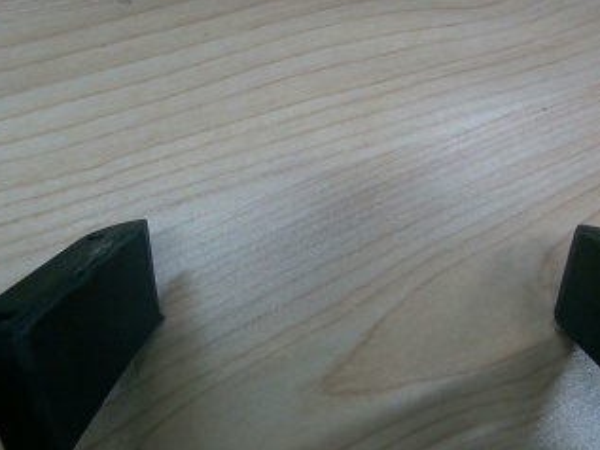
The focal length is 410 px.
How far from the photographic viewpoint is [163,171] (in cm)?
11.4

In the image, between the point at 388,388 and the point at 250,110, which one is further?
the point at 250,110

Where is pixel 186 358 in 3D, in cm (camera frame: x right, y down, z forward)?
(-2.6, 3.1, 9.5)

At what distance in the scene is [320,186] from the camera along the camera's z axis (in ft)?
0.365

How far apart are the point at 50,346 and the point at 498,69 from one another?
13.8 centimetres

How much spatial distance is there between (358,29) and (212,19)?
0.161 ft

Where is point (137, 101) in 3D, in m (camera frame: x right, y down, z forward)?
(-0.049, -0.037, 0.125)

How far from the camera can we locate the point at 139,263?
3.16 inches

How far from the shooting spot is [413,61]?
12.9 cm

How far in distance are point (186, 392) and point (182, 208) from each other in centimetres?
4.5

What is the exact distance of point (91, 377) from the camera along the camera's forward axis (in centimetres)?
6.8

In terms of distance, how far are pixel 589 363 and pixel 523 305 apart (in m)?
0.019

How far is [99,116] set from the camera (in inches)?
4.83

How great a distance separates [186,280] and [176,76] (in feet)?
0.218

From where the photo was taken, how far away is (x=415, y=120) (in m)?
0.120

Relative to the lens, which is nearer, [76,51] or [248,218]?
[248,218]

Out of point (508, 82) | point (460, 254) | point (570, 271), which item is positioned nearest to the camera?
point (570, 271)

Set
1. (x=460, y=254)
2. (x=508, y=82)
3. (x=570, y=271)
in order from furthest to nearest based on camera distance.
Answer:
(x=508, y=82), (x=460, y=254), (x=570, y=271)

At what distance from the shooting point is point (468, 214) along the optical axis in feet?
0.351

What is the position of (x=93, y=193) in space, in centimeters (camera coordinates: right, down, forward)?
(-5.5, -0.8, 11.2)

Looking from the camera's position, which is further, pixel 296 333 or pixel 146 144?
pixel 146 144

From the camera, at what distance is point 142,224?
83 mm

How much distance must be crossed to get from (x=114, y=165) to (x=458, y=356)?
0.103 meters
